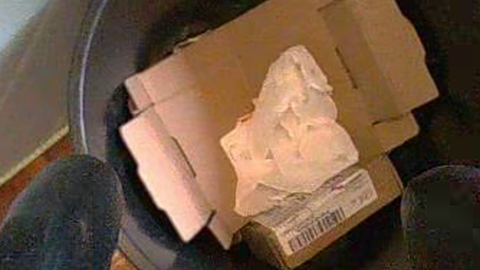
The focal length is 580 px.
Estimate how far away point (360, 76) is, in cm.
46.8
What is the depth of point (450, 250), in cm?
8.5
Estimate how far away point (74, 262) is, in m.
0.073
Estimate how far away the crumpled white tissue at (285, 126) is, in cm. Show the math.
Physical size ≈ 10.0 cm
Edges: (225, 153), (336, 105)
Apparent size = sqrt((336 - 225)^2 + (153 - 105)^2) = 121 px
Depth = focal length * physical size / apparent size = 580 * 10.0 / 121 = 47.9 cm
